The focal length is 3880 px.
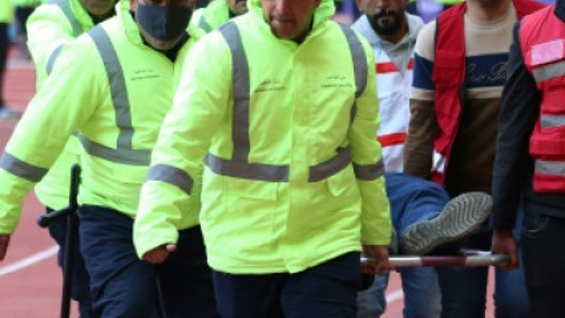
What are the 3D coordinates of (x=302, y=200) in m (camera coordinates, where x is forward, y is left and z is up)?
(12.50, -0.06, -0.13)

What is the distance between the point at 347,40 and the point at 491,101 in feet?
7.61

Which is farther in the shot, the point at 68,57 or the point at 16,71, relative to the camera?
the point at 16,71

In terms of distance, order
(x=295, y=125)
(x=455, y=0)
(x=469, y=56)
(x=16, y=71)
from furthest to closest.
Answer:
1. (x=16, y=71)
2. (x=455, y=0)
3. (x=469, y=56)
4. (x=295, y=125)

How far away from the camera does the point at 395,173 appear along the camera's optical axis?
15.2m

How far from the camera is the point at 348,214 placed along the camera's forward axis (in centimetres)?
1276

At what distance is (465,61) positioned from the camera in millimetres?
15183

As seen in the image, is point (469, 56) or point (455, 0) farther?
point (455, 0)

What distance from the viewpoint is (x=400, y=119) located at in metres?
16.2

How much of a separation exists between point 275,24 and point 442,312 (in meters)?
3.23

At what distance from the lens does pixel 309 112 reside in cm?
1255

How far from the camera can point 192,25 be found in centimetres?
1647

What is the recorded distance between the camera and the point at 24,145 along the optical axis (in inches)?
533

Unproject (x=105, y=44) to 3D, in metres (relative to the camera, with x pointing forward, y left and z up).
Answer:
(13.92, 0.63, 0.41)

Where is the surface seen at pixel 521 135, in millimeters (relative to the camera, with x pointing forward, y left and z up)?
(13192, -813, 81)

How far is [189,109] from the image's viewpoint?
12.3m

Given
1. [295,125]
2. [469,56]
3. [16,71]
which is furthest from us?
[16,71]

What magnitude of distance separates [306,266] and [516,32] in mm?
1395

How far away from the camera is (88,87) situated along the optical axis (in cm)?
1376

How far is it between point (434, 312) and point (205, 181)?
3.34 metres

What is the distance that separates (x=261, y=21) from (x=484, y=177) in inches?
109

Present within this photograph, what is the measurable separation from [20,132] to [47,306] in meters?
9.06

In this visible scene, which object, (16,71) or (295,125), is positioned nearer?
(295,125)
